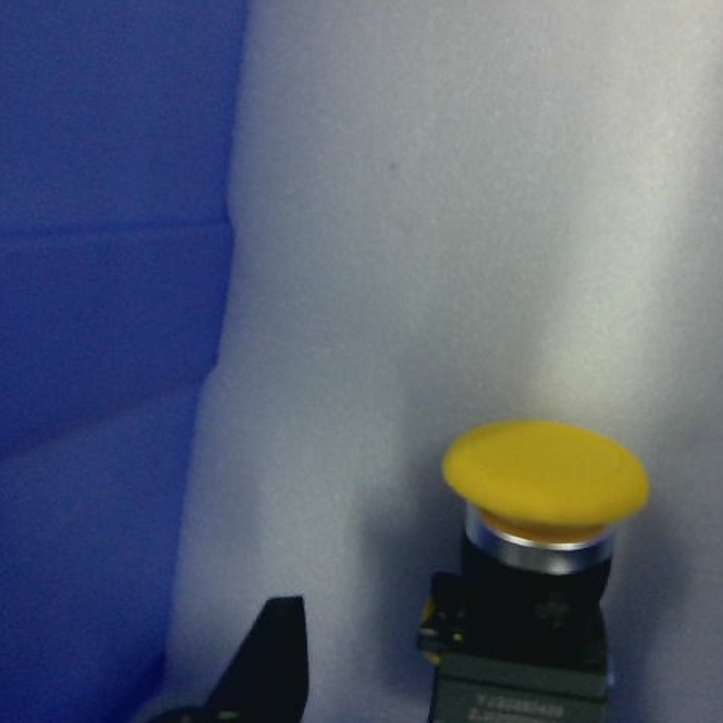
Please state the horizontal and vertical adjustment that aligns the gripper's axis with the yellow-capped button located at 545,493. Use a full sentence.
=> Aiming the tool tip at the yellow-capped button located at 545,493 without moving forward requires 0.002 m right and 0.036 m up.
